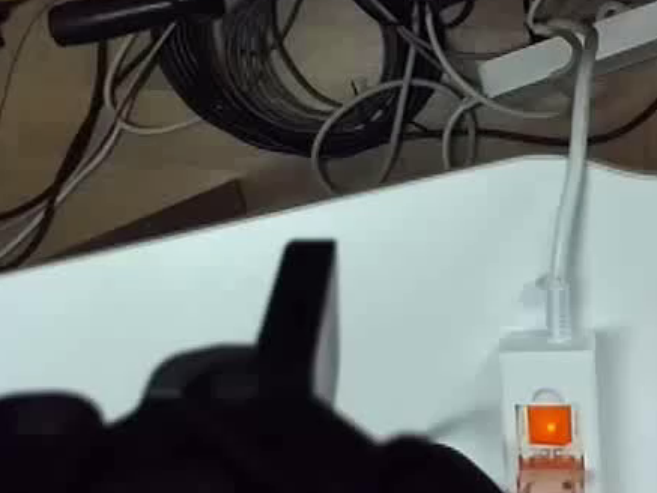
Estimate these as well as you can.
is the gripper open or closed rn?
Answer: Can't tell from this view.
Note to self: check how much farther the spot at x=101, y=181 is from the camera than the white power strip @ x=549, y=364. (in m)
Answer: 0.87 m more distance.
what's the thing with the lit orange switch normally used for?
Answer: It's used to power several electrical devices from one wall outlet, with a switch to turn them on or off.
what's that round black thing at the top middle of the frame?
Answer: It's a coil of black cable lying on the floor.
